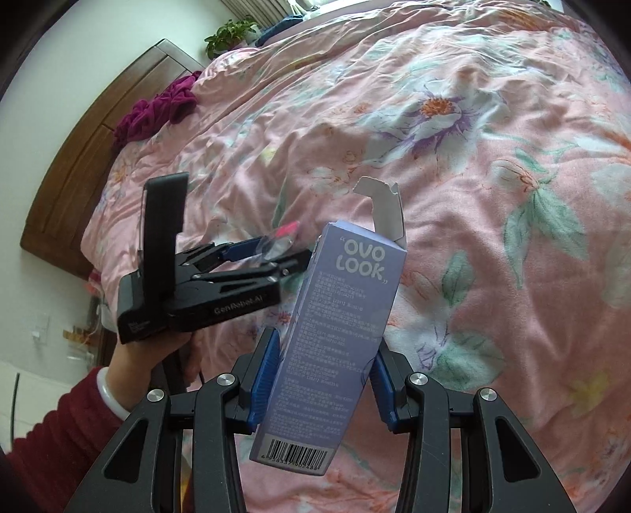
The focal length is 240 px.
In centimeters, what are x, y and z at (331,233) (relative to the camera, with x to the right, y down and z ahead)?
(0.5, -1.4, 9.1)

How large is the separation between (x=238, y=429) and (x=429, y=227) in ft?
0.50

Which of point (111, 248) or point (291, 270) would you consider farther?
point (111, 248)

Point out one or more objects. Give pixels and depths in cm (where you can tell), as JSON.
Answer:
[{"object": "potted plant", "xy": [233, 33]}, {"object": "red sleeve", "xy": [79, 414]}, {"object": "magenta garment", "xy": [157, 106], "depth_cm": 64.2}, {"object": "packet", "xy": [278, 240], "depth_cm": 22.8}, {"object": "wooden headboard", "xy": [98, 150]}]

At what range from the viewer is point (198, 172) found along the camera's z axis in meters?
0.43

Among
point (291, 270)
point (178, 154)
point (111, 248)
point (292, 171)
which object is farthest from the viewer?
point (178, 154)

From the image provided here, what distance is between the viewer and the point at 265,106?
1.287 feet

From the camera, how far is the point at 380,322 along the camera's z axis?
0.298 ft

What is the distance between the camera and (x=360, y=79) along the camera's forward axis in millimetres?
260

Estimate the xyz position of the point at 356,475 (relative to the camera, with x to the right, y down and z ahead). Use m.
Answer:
(0.031, 0.172, 0.148)

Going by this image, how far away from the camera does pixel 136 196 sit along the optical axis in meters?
0.62

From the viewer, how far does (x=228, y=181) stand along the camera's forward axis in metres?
0.33

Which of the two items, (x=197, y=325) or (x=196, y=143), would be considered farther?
(x=196, y=143)

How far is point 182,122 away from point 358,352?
950 mm

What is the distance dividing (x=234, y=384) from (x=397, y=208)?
97mm

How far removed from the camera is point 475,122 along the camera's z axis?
14.7 centimetres

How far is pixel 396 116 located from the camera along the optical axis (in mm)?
192
